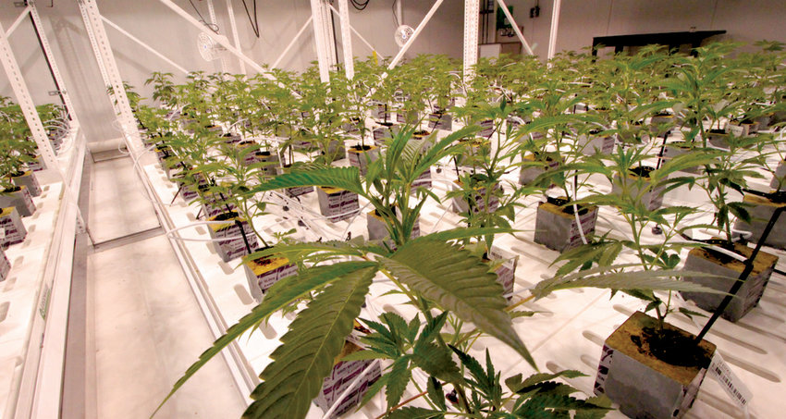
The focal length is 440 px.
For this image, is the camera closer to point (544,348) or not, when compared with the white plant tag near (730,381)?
No.
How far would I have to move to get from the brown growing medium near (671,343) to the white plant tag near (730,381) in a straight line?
Approximately 0.059 m.
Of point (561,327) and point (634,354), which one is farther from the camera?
Point (561,327).
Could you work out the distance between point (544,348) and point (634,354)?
Approximately 0.136 m.
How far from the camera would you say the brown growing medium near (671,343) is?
Approximately 0.454 m.
